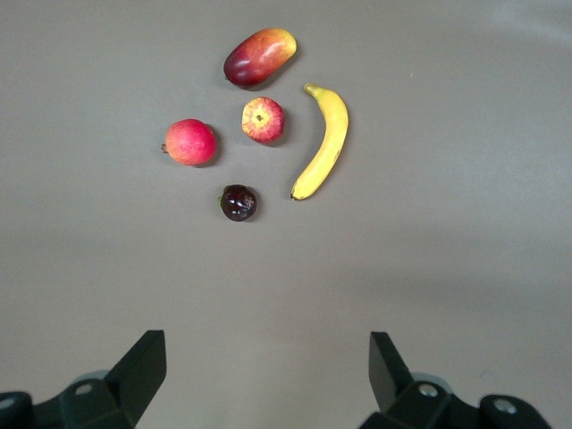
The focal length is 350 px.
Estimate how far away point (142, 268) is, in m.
0.641
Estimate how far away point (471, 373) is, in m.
0.607
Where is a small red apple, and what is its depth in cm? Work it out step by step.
Location: (263, 113)
Opposite edges: (263, 96), (263, 143)
Size in pixels = 143 - 96 = 47 px
Physical size ≈ 7.0 cm
Distance from the camera = focal length × physical size / size in pixels = 350 × 7.0 / 47 = 52.1 cm
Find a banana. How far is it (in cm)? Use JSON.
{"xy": [332, 106], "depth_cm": 54.6}
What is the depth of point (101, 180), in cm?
62.9
